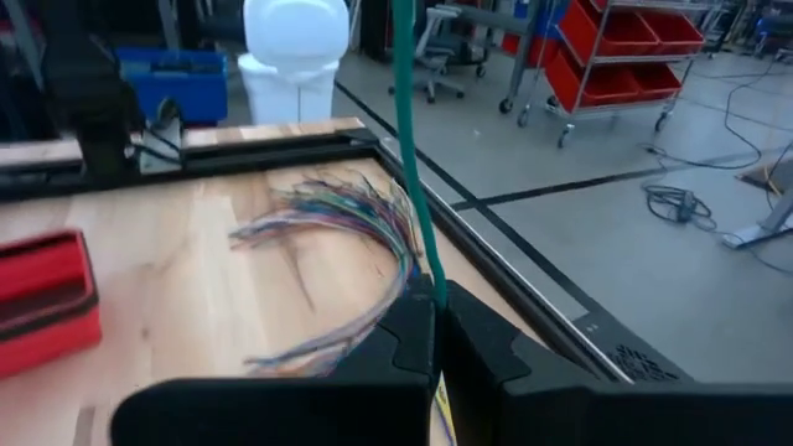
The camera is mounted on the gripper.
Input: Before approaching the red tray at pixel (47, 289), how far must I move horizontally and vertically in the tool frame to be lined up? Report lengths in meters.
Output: Left: 0.327 m, then down: 0.124 m
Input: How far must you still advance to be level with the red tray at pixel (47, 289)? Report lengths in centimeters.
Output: ~21.8 cm
